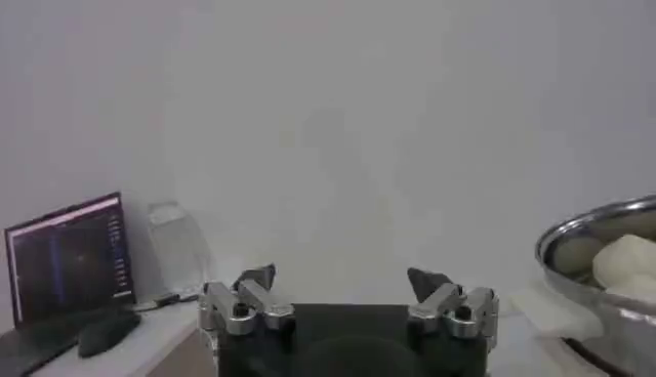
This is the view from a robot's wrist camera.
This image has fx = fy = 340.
> Which of point (412, 68) and the laptop @ (67, 256) is the camera farther from?
A. the laptop @ (67, 256) B. point (412, 68)
A
> please estimate depth for point (276, 197)
A. 71.6 centimetres B. 106.7 centimetres
A
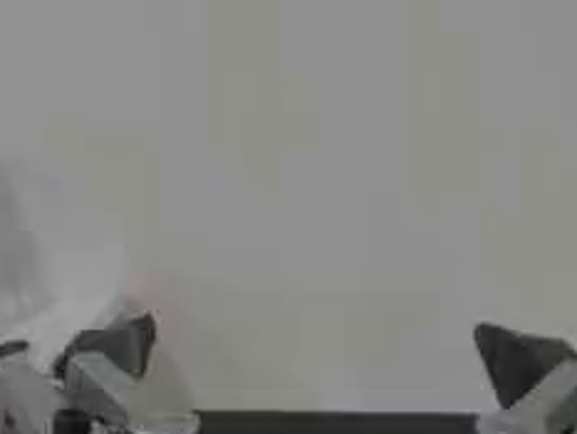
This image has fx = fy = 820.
> please estimate depth for point (335, 102)
A. 70.3 centimetres B. 41.4 centimetres
A
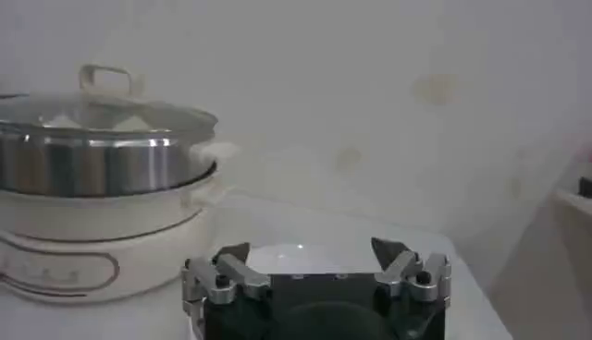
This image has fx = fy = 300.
> please estimate depth for the covered steamer @ (92, 166)
A. 31.8 centimetres B. 15.8 centimetres
A
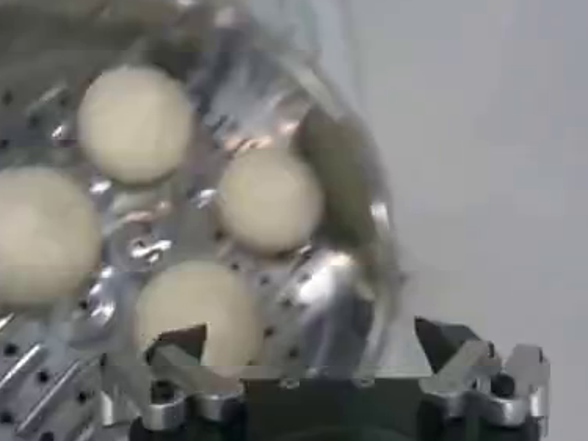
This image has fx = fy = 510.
> please estimate depth for point (108, 134)
A. 11.8 centimetres B. 30.0 centimetres C. 18.8 centimetres
B
